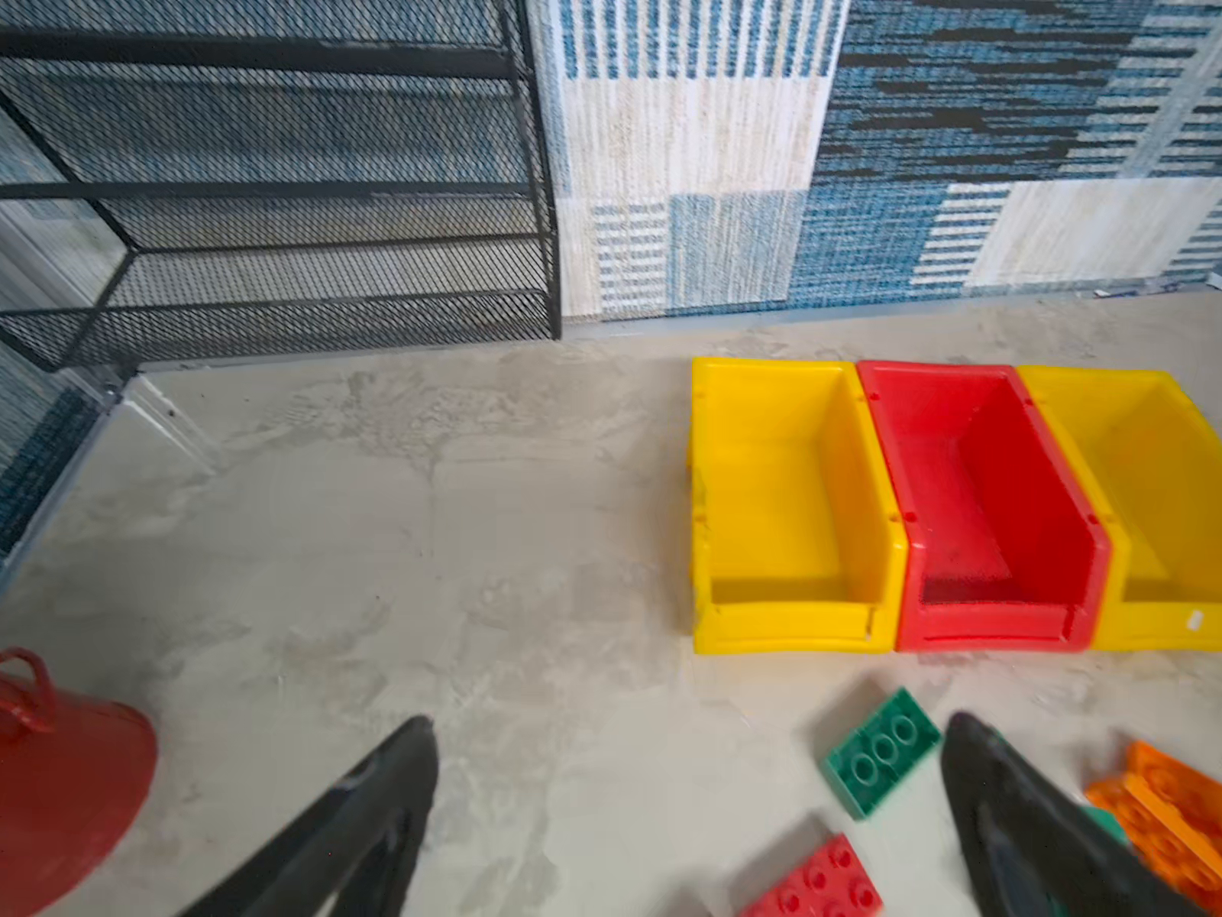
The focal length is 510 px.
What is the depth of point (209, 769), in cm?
27.8
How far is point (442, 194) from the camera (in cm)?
41.4
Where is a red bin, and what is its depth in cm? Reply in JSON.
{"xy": [1009, 539], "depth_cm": 36.8}
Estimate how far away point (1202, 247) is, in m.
0.593
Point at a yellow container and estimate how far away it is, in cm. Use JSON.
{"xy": [800, 545], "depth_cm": 36.9}
